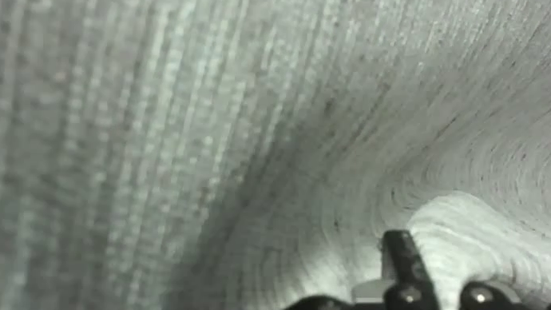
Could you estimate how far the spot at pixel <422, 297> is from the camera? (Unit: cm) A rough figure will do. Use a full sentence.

From where the picture was taken, the spot at pixel <422, 297> is about 12 cm away.

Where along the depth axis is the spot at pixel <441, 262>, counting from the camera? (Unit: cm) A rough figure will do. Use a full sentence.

The spot at pixel <441, 262> has a depth from the camera of 14 cm.

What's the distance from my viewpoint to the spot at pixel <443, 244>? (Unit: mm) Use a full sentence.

From the viewpoint of this photo, the spot at pixel <443, 244> is 152 mm away.

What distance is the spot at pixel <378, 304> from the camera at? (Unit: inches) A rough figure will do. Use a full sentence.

Along the camera's viewing axis, the spot at pixel <378, 304> is 5 in out.

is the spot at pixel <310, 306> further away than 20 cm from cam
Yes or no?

no

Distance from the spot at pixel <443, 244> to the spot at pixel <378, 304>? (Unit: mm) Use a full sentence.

The vector from the spot at pixel <378, 304> to the spot at pixel <443, 244> has a length of 34 mm.

